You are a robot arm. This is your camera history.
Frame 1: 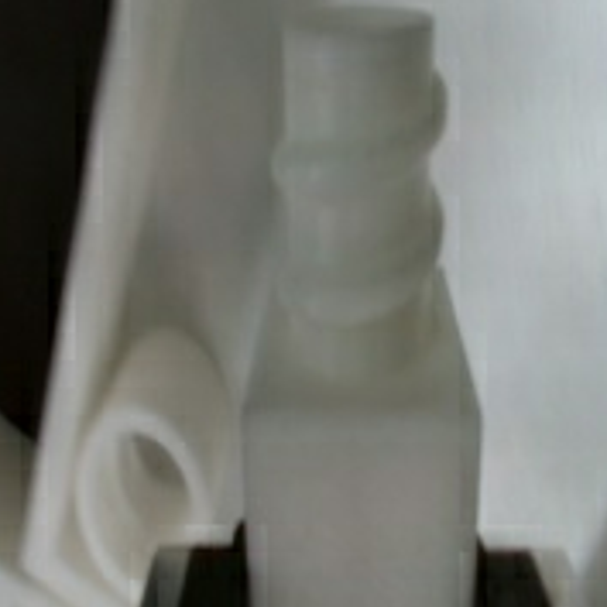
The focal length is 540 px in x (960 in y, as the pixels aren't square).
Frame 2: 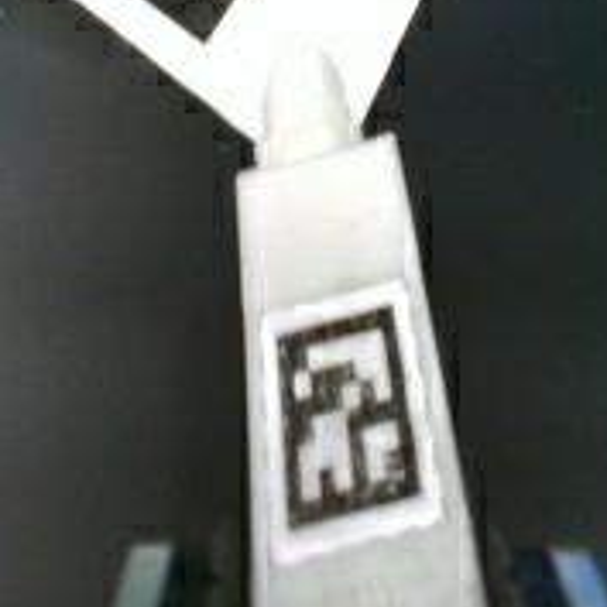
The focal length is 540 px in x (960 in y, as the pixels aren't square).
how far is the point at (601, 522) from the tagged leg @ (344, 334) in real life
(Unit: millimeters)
59
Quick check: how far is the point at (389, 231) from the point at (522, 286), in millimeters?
49
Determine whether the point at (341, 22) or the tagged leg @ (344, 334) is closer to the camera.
tagged leg @ (344, 334)
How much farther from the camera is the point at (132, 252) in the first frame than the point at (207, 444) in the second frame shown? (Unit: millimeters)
32
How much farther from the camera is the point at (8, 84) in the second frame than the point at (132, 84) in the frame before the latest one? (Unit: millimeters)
38
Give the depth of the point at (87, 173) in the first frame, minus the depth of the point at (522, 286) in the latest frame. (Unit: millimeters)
21
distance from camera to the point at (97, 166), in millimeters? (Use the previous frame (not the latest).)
124
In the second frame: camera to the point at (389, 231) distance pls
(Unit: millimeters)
95
